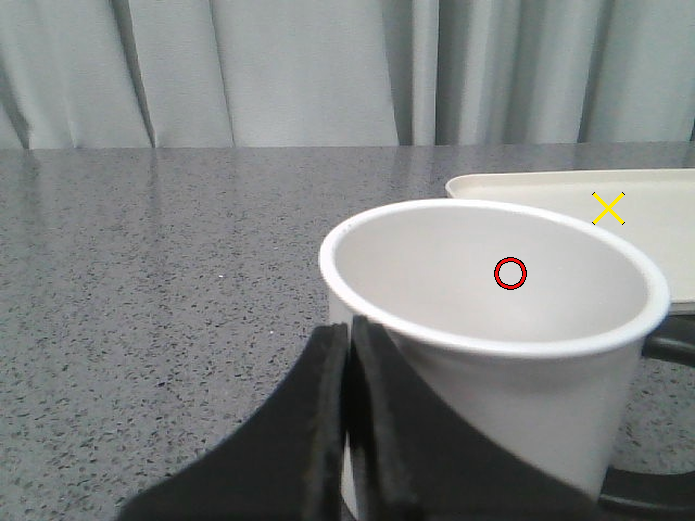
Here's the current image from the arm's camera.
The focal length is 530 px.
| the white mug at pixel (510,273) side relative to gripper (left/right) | Right |
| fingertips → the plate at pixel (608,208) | 377mm |
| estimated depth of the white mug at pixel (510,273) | 195mm |
